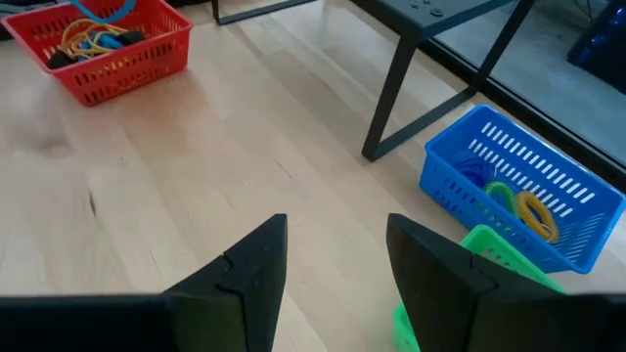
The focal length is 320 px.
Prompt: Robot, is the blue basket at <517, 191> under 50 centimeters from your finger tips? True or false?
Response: true

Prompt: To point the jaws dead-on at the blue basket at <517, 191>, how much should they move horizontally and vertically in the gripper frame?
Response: right 21.1 centimeters, down 8.1 centimeters

